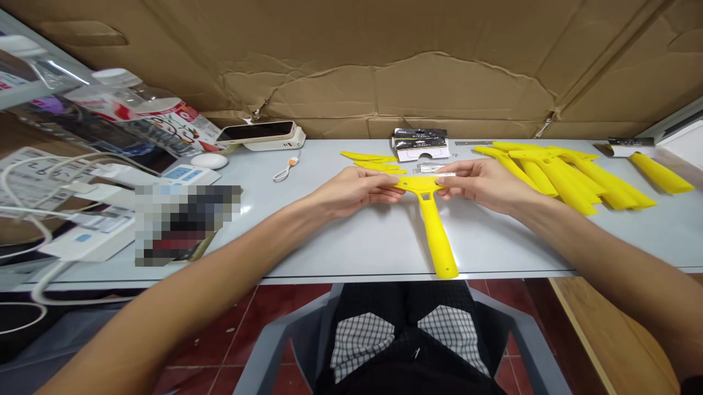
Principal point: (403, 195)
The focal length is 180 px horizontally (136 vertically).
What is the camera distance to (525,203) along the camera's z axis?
207 millimetres

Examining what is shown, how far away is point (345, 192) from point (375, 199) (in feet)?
0.208

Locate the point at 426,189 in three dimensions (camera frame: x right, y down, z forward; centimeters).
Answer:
(3.4, -1.2, 25.5)

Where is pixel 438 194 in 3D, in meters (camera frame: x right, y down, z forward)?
(0.054, -0.003, 0.262)

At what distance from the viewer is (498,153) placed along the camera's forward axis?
370 millimetres

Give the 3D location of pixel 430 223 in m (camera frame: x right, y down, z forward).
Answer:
(0.038, 0.050, 0.240)

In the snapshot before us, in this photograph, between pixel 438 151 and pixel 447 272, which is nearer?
pixel 447 272

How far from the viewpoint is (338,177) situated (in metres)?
0.235

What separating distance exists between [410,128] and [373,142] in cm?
9.6

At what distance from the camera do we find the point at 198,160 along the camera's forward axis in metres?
0.351

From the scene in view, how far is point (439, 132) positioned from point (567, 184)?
274 millimetres

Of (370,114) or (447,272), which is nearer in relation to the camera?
(447,272)

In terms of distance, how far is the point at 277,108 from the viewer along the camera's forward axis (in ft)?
1.236

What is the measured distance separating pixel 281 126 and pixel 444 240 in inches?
19.24

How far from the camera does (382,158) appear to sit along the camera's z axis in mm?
376

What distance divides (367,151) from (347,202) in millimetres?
221

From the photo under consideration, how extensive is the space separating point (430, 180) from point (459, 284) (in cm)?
41.0

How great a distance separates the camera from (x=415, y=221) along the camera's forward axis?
0.285 meters

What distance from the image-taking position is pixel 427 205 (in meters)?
0.249

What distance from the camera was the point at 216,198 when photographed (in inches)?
11.18

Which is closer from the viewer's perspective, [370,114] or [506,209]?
[506,209]
